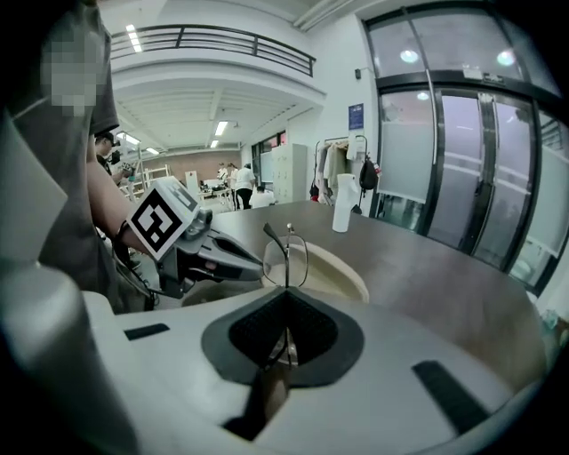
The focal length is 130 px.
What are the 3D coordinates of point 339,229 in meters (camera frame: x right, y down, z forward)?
(0.188, 0.025, 0.455)

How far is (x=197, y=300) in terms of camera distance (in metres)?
0.202

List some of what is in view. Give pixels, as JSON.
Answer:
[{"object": "glasses", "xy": [287, 252]}]

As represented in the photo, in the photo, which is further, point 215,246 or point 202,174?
point 202,174

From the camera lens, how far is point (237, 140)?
18.403ft

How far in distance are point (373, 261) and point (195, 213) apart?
15.12 inches

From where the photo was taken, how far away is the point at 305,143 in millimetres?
2980

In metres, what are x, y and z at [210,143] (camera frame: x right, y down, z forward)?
(-3.539, -3.716, 5.279)

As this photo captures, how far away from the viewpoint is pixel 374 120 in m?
1.634

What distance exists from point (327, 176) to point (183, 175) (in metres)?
6.652

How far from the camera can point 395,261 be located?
28.9 cm

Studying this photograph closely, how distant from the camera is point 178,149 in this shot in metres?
4.789

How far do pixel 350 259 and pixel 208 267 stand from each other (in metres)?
0.310

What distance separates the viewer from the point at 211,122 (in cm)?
306.7

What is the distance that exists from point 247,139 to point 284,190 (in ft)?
13.388

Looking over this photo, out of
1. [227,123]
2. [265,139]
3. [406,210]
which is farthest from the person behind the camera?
[265,139]

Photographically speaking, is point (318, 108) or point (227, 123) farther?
point (227, 123)

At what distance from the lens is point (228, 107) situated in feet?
8.455
